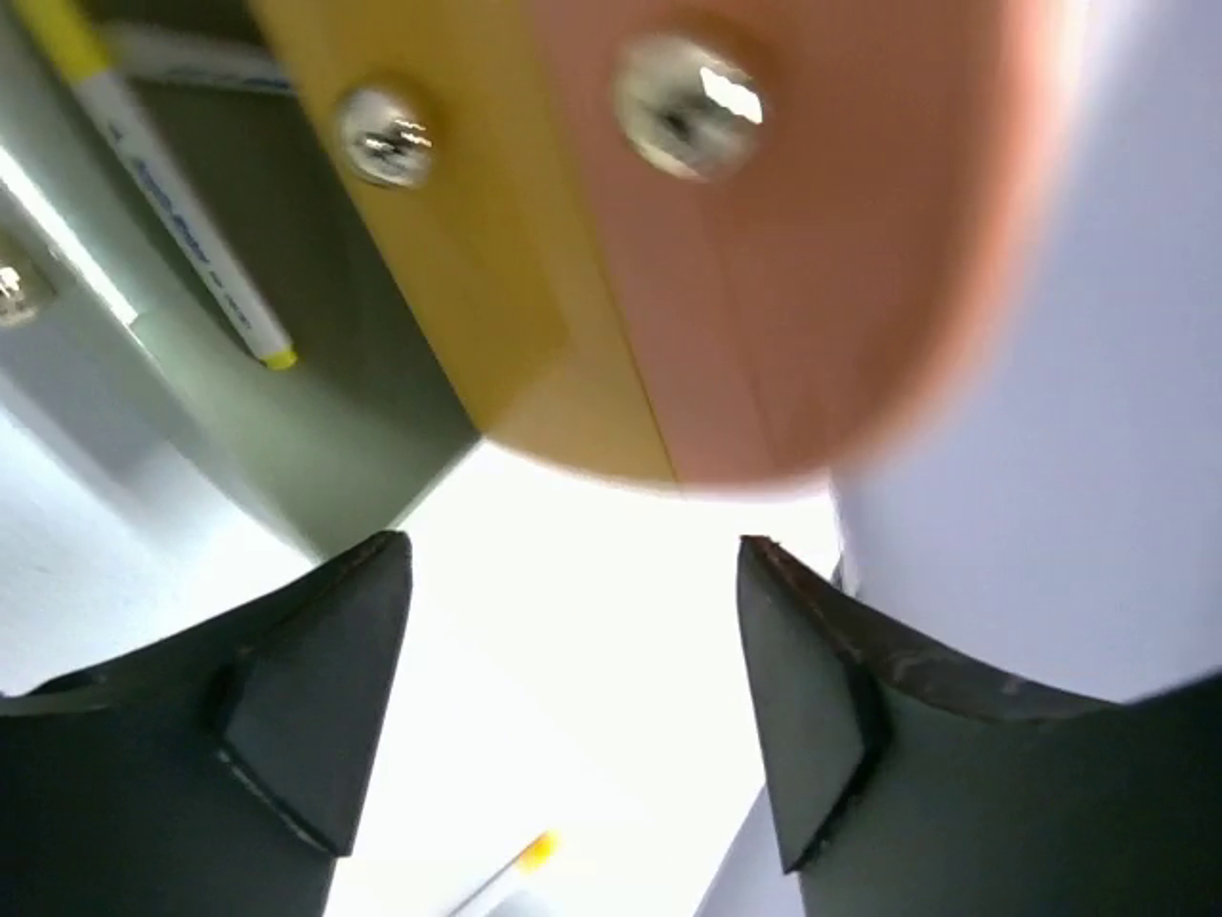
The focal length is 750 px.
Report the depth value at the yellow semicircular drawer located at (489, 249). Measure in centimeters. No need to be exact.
18cm.
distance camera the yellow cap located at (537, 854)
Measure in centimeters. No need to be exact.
The depth is 49cm.
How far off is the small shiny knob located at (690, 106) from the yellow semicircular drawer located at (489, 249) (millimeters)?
approx 78mm
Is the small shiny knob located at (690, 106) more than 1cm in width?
yes
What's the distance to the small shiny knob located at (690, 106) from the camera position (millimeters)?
Around 114mm.
